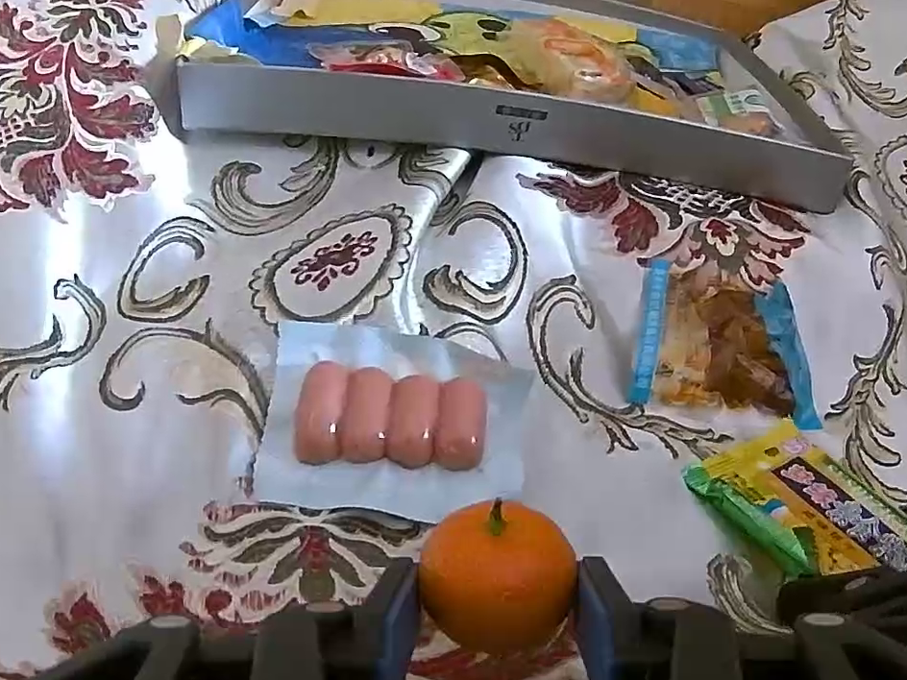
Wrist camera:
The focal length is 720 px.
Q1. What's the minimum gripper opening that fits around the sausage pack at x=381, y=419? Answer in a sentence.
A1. A gripper closing on the sausage pack at x=381, y=419 needs an opening of about 62 mm.

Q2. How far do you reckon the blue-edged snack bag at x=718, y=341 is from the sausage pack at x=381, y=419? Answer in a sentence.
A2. The actual distance between the blue-edged snack bag at x=718, y=341 and the sausage pack at x=381, y=419 is close to 148 mm.

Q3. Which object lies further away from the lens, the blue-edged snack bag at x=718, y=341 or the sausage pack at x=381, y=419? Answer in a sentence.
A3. Checking the blue-edged snack bag at x=718, y=341 against the sausage pack at x=381, y=419, the farther from the camera turns out to be the blue-edged snack bag.

